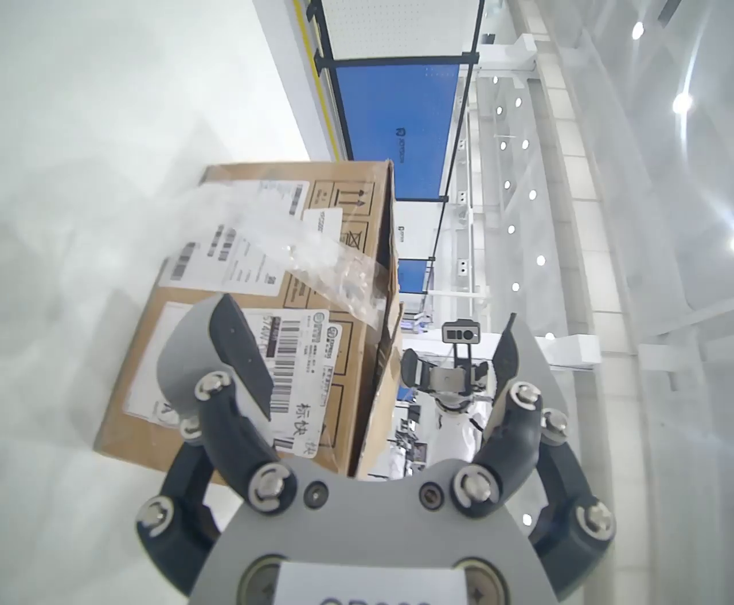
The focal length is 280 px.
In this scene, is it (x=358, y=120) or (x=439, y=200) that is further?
(x=439, y=200)

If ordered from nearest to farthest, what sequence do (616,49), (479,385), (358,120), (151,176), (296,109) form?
(151,176) < (479,385) < (296,109) < (358,120) < (616,49)

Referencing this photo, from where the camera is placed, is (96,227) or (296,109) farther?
(296,109)

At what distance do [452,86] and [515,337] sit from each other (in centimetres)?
258.5

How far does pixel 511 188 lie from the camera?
661.0cm

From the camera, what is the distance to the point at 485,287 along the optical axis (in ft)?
21.516

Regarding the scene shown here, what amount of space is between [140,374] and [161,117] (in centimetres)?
18.2

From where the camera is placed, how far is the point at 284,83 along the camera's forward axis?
1554mm

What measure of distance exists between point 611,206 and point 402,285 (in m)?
4.345

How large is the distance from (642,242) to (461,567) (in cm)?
652.6

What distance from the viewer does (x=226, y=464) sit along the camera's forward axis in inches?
2.46

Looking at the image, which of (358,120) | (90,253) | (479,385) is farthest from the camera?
(358,120)

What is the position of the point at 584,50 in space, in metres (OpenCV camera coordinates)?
(4.103, -4.929, 4.758)

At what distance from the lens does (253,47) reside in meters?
0.276

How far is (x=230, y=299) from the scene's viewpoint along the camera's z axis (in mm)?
103

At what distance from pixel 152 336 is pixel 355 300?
0.141 meters

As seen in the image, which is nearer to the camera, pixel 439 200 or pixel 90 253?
pixel 90 253

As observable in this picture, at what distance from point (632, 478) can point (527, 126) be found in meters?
7.589

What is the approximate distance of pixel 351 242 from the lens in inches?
7.46

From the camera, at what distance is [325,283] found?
17.9 cm

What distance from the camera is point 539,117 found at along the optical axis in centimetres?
614.2

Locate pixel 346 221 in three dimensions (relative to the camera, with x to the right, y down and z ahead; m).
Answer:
(-0.019, -0.058, 0.196)

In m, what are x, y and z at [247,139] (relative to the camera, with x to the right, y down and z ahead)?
(-0.136, -0.177, 0.288)
